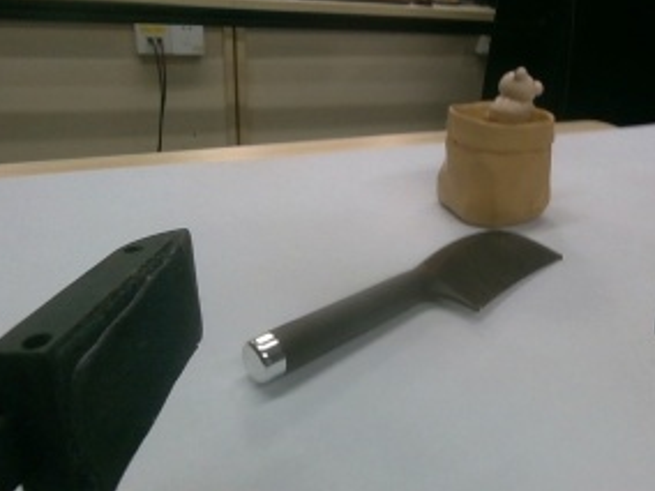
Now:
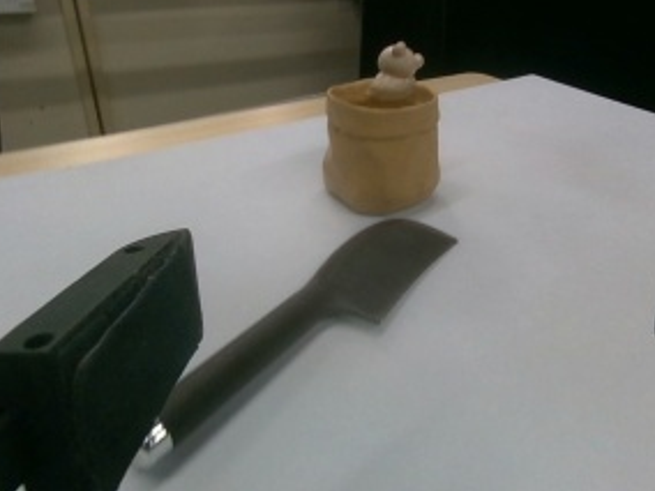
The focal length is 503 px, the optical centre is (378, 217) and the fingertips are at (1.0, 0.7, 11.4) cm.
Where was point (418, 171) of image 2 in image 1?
[529, 188]
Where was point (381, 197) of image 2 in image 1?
[491, 209]
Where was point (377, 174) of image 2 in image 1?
[488, 185]
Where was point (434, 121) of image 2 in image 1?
[549, 141]
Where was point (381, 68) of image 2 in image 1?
[501, 91]
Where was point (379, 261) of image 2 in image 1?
[483, 261]
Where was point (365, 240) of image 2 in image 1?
[471, 243]
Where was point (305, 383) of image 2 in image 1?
[402, 349]
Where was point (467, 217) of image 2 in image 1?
[574, 239]
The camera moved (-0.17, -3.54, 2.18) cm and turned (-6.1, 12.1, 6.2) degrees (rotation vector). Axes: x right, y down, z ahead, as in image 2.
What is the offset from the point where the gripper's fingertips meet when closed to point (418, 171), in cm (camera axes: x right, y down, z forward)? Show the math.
In image 1: (529, 188)
Lens distortion: small
Corrected for the turn = (529, 188) rotated by (6.1, -12.1, -6.2) degrees = (413, 126)
Parallax in y = 126 - 171 = -45 px
Pixels from centre = 126 - 217 = -91 px
Depth = (focal length * move down - pixels from centre * move ahead) / parallax = (503 * (-3.54) - (-91) * 2.18) / (-45) = (-1780.62 - (-198.38)) / (-45) = -1582.24 / (-45) = 35.2 cm
Right of the camera = (x - centre x) * depth / focal length = (418 - 378) * 35.2 / 503 = 2.8 cm
Down from the camera = (y - centre y) * depth / focal length = (171 - 217) * 35.2 / 503 = -3.2 cm
Offset = (right, down, depth) - fingertips = (2.8, -3.2, 35.2) - (1.0, 0.7, 11.4) = (1.8, -3.9, 23.8) cm
If I closed now, would that point be between the fingertips? no
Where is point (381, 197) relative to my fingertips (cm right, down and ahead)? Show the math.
In image 1: (491, 209)
Lens distortion: small
Corrected for the turn = (491, 209) rotated by (6.1, -12.1, -6.2) degrees = (379, 150)
Parallax in y = 150 - 197 = -47 px
Pixels from centre = 150 - 217 = -67 px
Depth = (focal length * move down - pixels from centre * move ahead) / parallax = (503 * (-3.54) - (-67) * 2.18) / (-47) = (-1780.62 - (-146.06)) / (-47) = -1634.56 / (-47) = 34.8 cm
Right of the camera = (x - centre x) * depth / focal length = (381 - 378) * 34.8 / 503 = 0.2 cm
Down from the camera = (y - centre y) * depth / focal length = (197 - 217) * 34.8 / 503 = -1.4 cm
Offset = (right, down, depth) - fingertips = (0.2, -1.4, 34.8) - (1.0, 0.7, 11.4) = (-0.8, -2.1, 23.4) cm
If I closed now, would that point be between the fingertips? no
